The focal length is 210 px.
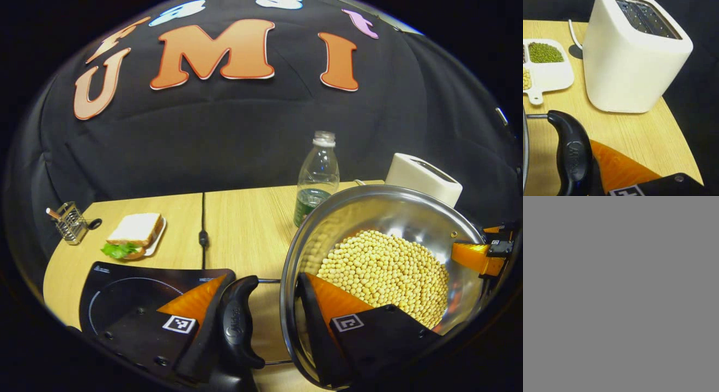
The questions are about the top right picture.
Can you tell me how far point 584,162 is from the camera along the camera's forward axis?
108mm

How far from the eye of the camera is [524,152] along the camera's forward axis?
0.322ft

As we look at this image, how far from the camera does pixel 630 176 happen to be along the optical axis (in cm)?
9.7

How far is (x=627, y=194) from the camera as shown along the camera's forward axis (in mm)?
75

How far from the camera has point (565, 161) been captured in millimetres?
106

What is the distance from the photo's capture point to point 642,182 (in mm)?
91

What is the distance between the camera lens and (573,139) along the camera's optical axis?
116 mm

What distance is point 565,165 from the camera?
0.10m

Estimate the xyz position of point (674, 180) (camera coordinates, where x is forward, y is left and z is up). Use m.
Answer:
(0.086, -0.029, -0.043)
